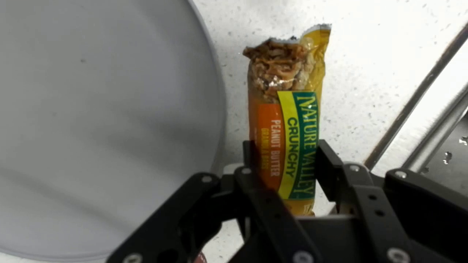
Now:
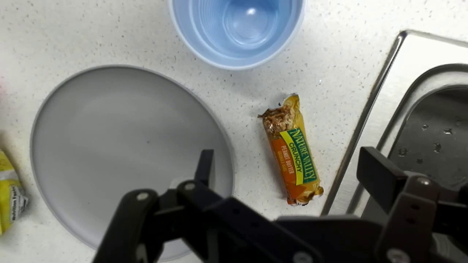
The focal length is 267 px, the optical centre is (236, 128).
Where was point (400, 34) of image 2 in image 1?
out of view
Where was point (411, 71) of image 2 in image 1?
out of view
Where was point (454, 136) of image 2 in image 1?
out of view
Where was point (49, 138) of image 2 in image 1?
out of view
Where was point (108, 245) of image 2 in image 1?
on the gripper
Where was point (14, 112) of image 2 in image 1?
out of view
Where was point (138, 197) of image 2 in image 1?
on the gripper
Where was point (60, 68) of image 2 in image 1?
out of view
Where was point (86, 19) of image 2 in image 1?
out of view
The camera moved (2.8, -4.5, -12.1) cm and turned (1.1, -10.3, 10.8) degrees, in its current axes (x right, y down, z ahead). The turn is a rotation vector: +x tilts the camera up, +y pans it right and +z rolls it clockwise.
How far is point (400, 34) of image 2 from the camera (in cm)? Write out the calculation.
In image 1: out of view, so can't triangulate
Estimated depth ~ 27.5 cm
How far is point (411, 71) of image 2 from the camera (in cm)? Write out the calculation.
In image 1: out of view, so can't triangulate
Estimated depth ~ 28.2 cm
